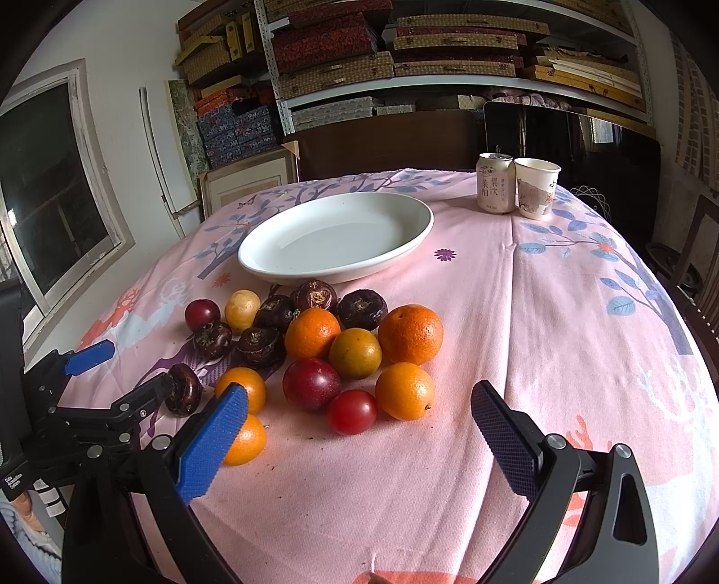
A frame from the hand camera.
(1) Taking error as where the robot ended minus where it should be, in image x increasing rightward: if it should be at the paper cup but ended at the small orange located at (244, 440), is the error positive or negative?
Solution: negative
(2) To carry something from the paper cup over to the small orange located at (244, 440), which direction in the camera image does the arm travel, right or left?
Solution: left
(3) Lit by the same flash from equal distance, which of the cherry tomato located at (352, 412) or the paper cup would block less of the light?
Solution: the cherry tomato
(4) If you moved each item into the custom-cut foam slot meant for the other, which would refuse to go in, the cherry tomato located at (352, 412) or the paper cup?
Solution: the paper cup
